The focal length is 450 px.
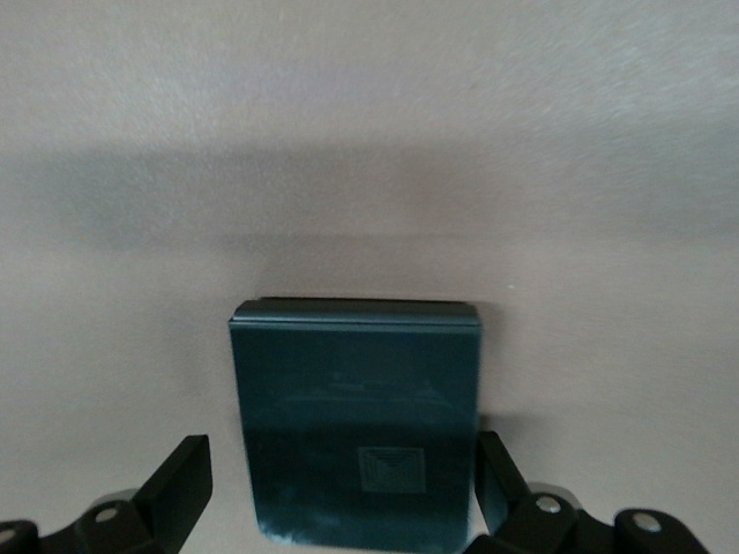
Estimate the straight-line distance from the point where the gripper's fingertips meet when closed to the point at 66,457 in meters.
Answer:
0.106

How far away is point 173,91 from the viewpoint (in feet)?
0.417

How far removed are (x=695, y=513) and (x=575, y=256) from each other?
99mm

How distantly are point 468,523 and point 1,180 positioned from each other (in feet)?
0.593

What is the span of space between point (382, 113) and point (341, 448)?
97mm

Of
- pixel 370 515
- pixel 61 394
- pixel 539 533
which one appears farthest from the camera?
pixel 61 394

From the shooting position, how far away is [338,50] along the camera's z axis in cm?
11.9

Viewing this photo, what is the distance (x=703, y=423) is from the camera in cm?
13.7

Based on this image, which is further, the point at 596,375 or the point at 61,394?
the point at 61,394

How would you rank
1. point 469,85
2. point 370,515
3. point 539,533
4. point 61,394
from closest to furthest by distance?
point 539,533 < point 469,85 < point 370,515 < point 61,394

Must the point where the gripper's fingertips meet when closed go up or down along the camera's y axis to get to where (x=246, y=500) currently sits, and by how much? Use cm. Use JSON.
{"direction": "down", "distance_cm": 2.3}

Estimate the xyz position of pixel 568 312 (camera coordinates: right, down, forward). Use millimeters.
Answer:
(58, 10, 132)

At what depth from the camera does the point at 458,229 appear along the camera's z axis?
0.423 ft

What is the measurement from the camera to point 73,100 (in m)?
0.130

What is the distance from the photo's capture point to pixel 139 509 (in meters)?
0.111

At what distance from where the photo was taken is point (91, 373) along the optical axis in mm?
157

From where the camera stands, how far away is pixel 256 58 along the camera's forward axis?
0.122 m

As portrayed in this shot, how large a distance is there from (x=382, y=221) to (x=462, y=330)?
0.039 meters

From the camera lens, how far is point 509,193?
0.408ft

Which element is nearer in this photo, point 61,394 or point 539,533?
point 539,533

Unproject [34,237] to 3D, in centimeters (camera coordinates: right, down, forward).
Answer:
(-11.0, -1.4, 14.3)

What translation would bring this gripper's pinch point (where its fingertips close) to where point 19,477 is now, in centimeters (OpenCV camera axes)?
(-12.8, 1.8, 1.0)

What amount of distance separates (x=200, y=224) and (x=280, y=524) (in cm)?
10.0

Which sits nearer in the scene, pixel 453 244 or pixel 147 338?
pixel 453 244

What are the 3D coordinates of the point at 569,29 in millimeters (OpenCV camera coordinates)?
(50, -63, 111)

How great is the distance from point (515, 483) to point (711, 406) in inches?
2.80

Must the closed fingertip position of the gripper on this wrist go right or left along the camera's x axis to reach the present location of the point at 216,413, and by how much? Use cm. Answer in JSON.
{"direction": "left", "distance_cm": 4.4}
